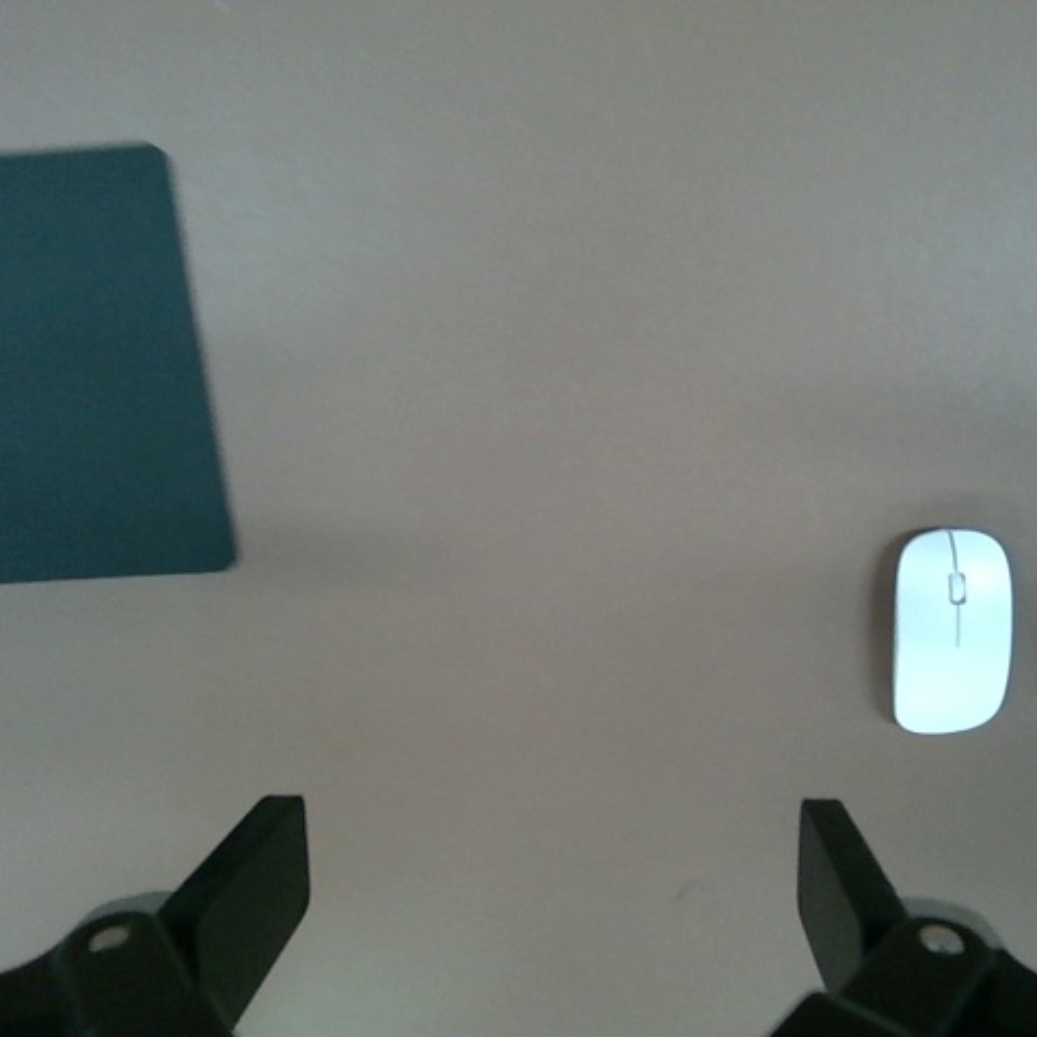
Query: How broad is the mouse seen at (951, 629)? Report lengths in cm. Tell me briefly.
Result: The mouse seen at (951, 629) is approximately 5.9 centimeters in width.
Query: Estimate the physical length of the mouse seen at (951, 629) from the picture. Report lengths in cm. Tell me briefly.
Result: The maximum extent of the mouse seen at (951, 629) is roughly 10.7 centimeters.
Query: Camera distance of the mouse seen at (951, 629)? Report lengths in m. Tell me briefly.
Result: The mouse seen at (951, 629) sits 0.414 meters from the camera.
